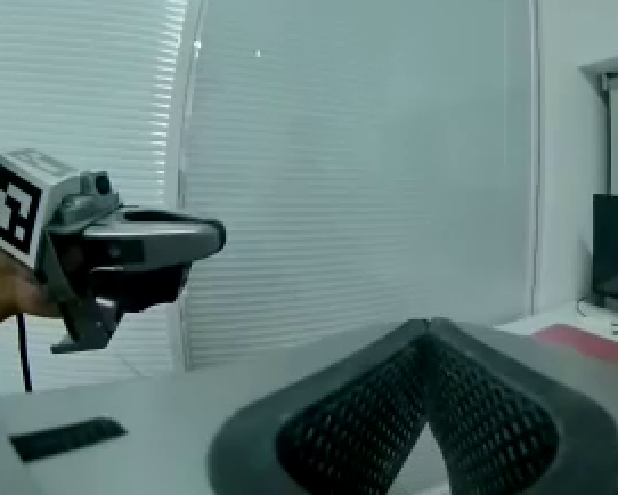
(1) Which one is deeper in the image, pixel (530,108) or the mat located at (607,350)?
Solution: pixel (530,108)
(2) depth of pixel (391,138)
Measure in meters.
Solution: approx. 0.923 m
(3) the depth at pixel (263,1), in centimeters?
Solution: approx. 78.4 cm
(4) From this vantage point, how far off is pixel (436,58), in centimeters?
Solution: approx. 89.8 cm
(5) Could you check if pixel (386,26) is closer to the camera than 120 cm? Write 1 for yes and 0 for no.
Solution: 1
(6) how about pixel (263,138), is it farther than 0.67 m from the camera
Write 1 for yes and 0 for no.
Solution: 1
